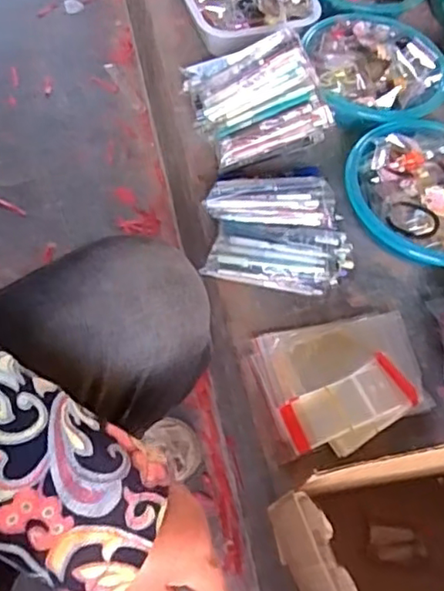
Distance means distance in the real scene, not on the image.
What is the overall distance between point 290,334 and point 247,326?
0.05 meters

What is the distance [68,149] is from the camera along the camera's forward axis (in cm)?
105.6

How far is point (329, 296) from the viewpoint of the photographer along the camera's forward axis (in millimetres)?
769

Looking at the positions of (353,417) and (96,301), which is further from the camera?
(353,417)

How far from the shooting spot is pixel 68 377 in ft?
1.41

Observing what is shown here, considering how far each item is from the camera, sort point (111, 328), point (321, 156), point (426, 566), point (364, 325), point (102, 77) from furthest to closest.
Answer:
point (102, 77) → point (321, 156) → point (364, 325) → point (426, 566) → point (111, 328)

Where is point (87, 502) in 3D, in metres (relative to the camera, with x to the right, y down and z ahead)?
(-0.075, 0.112, 0.345)

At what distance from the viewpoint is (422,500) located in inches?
26.24

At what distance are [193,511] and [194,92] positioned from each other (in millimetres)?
605

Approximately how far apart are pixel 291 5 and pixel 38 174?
50.8 cm

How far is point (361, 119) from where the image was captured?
0.82 m

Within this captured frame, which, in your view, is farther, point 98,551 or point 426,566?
point 426,566

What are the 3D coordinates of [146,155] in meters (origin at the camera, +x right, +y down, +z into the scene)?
(-0.141, -0.261, 1.070)

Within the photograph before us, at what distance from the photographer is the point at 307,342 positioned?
28.64 inches

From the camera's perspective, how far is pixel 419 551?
653mm

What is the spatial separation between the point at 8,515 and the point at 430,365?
0.55 meters

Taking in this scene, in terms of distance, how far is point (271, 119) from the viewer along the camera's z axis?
77.7cm

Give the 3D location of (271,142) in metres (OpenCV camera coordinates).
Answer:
(0.067, -0.207, 0.787)

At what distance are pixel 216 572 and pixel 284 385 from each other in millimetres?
337

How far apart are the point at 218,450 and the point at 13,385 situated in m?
0.54

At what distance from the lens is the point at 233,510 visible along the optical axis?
830 mm

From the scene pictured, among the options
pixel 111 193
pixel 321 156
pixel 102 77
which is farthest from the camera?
pixel 102 77

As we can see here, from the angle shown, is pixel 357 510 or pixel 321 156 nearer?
pixel 357 510
